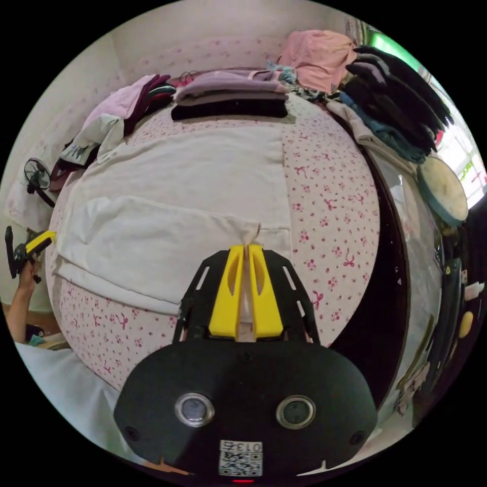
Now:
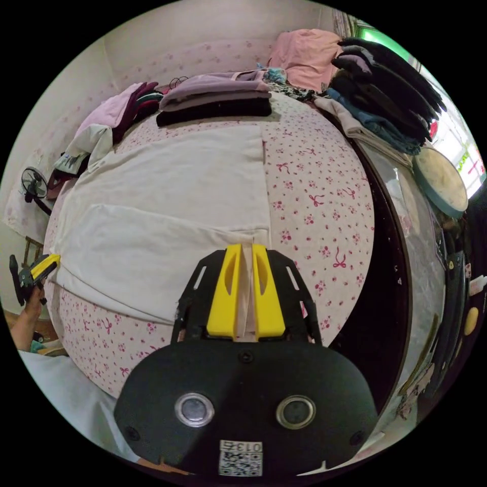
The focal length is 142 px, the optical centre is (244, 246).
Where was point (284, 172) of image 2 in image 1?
[301, 175]
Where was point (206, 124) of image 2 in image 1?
[223, 121]
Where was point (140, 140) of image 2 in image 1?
[154, 133]
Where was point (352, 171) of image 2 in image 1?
[361, 178]
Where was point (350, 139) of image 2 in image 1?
[361, 146]
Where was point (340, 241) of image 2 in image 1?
[350, 242]
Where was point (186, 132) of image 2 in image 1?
[204, 128]
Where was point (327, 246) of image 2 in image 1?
[339, 247]
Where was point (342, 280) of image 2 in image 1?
[350, 278]
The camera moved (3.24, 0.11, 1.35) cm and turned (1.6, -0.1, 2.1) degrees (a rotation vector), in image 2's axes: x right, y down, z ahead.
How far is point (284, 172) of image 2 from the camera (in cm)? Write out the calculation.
Same point in image 1: (301, 175)
Lens distortion: too large to triangulate
Depth ~ 22.0 cm
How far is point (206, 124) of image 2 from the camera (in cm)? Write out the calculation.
Same point in image 1: (223, 121)
Lens distortion: too large to triangulate
Depth ~ 28.2 cm
